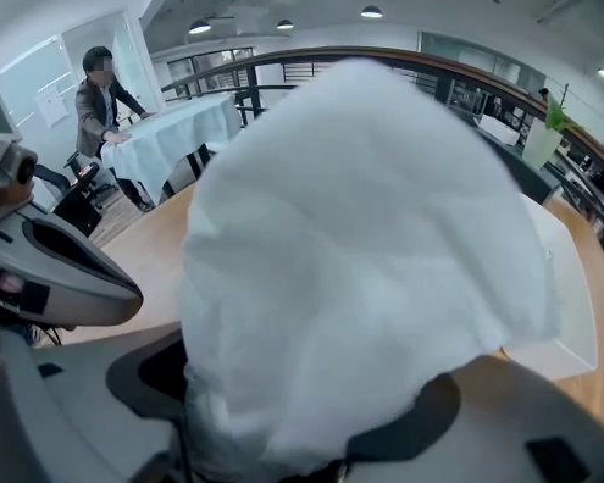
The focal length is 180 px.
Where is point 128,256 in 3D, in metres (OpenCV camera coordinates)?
(-0.235, 0.023, 0.189)

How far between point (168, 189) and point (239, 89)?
1034 mm

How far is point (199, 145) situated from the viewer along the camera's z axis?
3.001 feet

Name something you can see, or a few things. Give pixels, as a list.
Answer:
- tissues (353,282)

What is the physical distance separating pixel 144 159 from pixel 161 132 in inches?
6.93

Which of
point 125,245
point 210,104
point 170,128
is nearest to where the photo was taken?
point 125,245

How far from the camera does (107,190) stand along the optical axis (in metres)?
1.90

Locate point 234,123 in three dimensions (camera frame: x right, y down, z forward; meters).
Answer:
(-0.430, -0.787, 1.041)

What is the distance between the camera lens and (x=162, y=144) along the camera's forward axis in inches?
29.57

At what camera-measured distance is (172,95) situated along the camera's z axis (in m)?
2.25

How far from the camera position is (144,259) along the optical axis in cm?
18.7

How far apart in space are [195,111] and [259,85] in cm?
62.1

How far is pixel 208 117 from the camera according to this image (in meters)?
0.85

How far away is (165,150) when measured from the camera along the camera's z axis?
78.0cm

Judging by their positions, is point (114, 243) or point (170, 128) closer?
point (114, 243)

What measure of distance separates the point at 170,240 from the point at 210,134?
1.04 meters

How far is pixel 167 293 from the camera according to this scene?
161 mm
